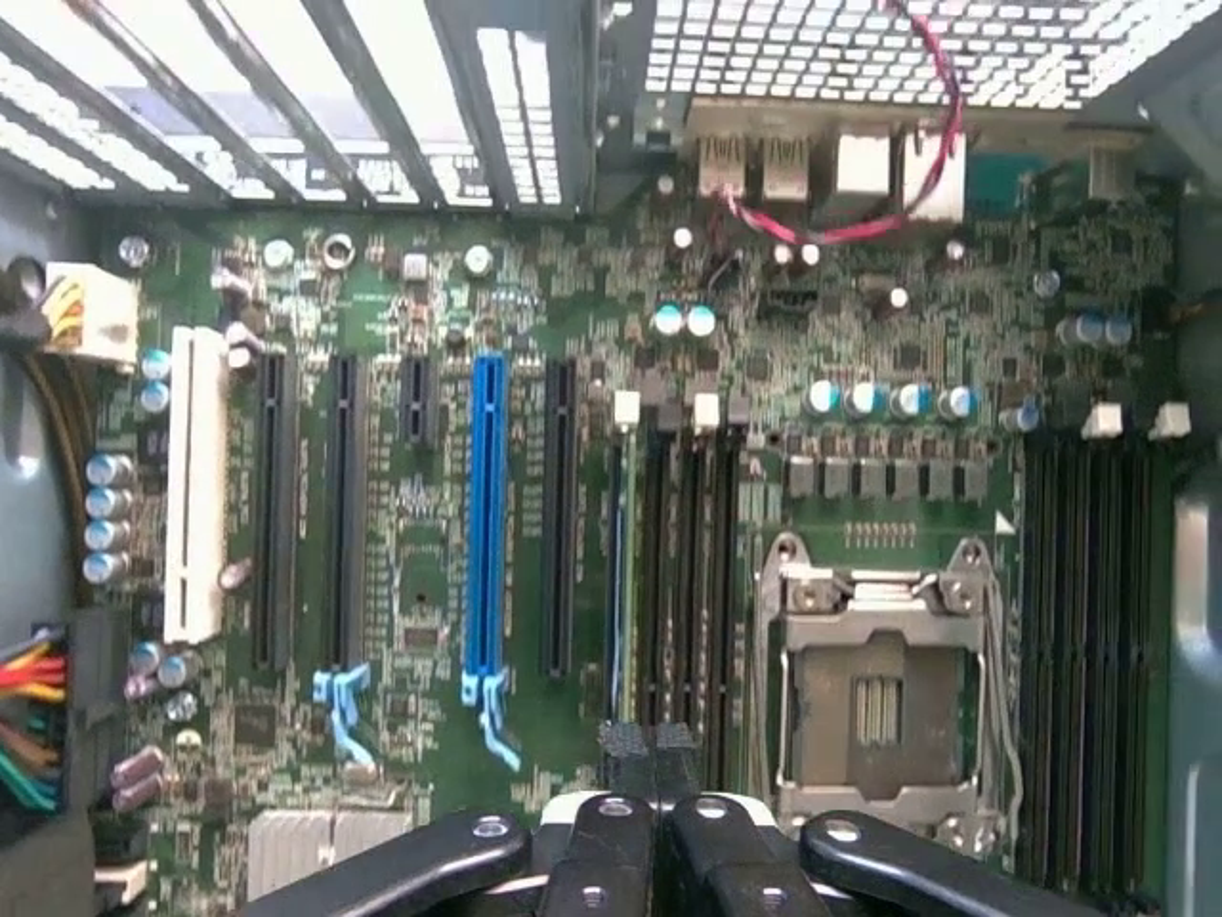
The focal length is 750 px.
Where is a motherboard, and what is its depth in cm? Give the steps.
Position in the image: (527, 486)
Edge pixels: (122, 565), (1021, 509)
Span in the image = sqrt((1021 - 122)**2 + (565 - 509)**2) = 901 px
True span ~ 27.0 cm
Depth = focal length * true span / span in the image = 750 * 27.0 / 901 = 22.5 cm
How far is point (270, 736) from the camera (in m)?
0.220
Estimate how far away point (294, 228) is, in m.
0.222
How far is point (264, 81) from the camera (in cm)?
14.9
